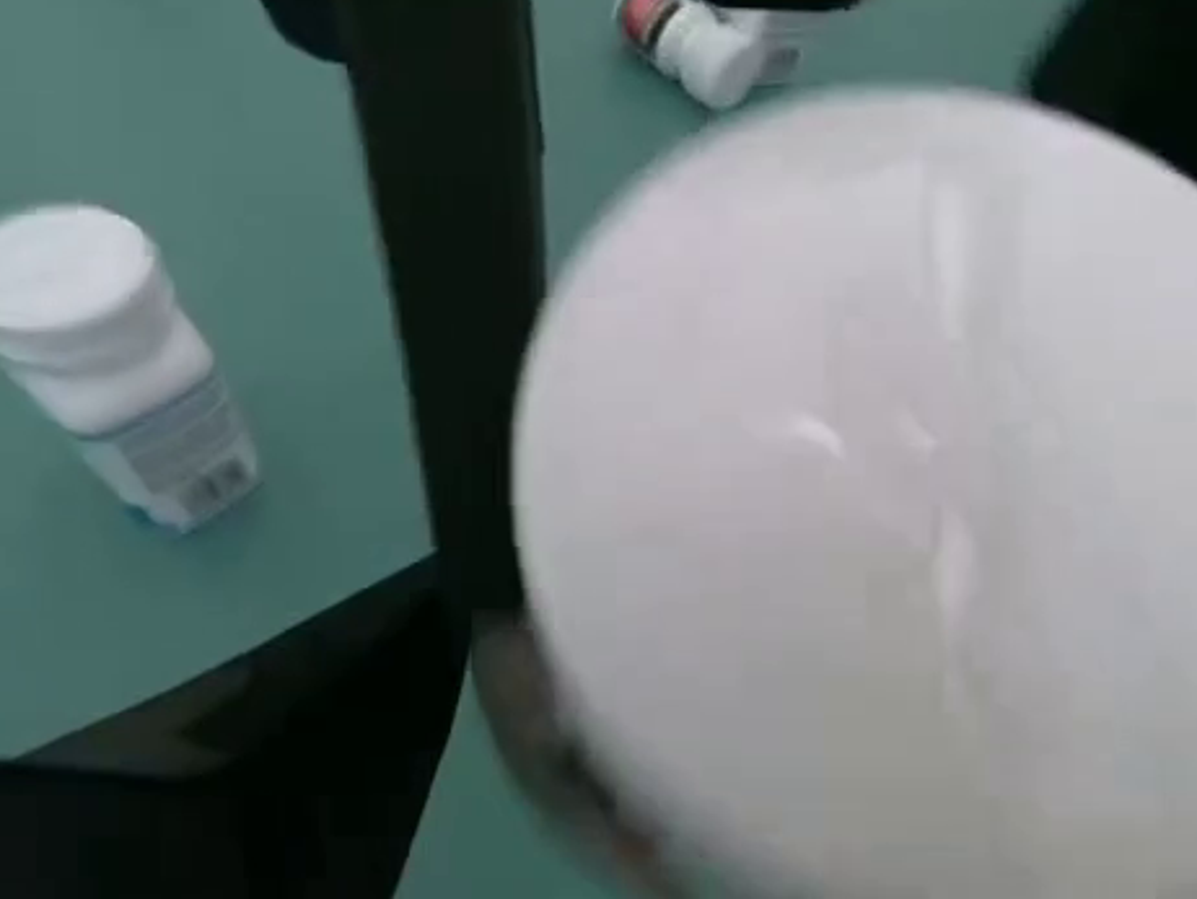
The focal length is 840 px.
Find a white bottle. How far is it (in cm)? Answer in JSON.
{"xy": [55, 281], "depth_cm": 18.3}
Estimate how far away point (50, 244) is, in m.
0.187
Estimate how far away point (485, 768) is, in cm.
22.0
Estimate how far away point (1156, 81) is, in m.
0.079
